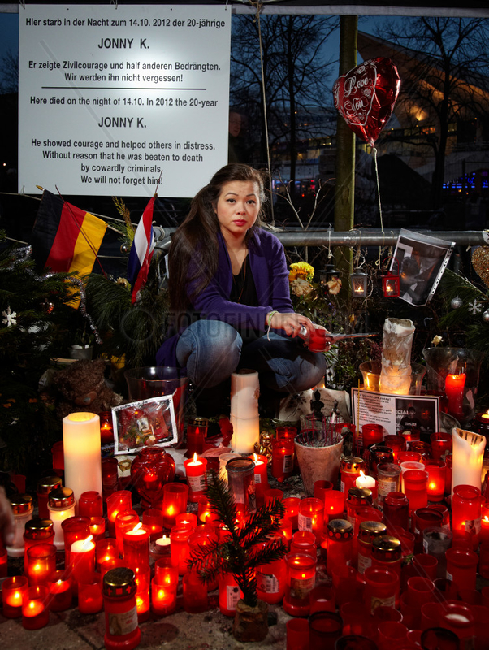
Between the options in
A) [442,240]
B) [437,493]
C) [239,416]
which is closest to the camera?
[437,493]

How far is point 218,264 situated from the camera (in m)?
2.45

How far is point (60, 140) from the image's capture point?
10.2 feet

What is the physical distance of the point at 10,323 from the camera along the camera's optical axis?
2057 millimetres

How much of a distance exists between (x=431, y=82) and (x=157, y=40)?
12.4 feet

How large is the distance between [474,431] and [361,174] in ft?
13.9

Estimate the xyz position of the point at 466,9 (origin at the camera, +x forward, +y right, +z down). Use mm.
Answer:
(2852, 1198, -1701)

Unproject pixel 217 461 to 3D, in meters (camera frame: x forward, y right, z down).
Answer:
(2.01, -0.10, 0.52)

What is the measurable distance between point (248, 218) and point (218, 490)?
58.1 inches

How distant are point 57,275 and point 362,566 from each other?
5.76 ft

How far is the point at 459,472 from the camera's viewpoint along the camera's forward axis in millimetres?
1752

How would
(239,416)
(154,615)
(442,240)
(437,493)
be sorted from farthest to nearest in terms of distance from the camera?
1. (442,240)
2. (239,416)
3. (437,493)
4. (154,615)

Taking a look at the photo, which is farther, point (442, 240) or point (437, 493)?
point (442, 240)

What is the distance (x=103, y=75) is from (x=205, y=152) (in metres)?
0.73

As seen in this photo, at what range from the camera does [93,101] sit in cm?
308

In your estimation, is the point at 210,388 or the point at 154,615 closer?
the point at 154,615

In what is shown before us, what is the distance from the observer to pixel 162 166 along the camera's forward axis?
3107 mm

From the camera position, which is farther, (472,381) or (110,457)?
(472,381)

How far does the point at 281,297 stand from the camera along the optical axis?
2578mm

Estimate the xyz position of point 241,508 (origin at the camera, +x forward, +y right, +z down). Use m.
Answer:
(1.58, -0.01, 0.55)

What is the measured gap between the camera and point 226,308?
2.32m

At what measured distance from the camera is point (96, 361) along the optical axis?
2.28 meters

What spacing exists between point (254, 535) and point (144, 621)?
35cm
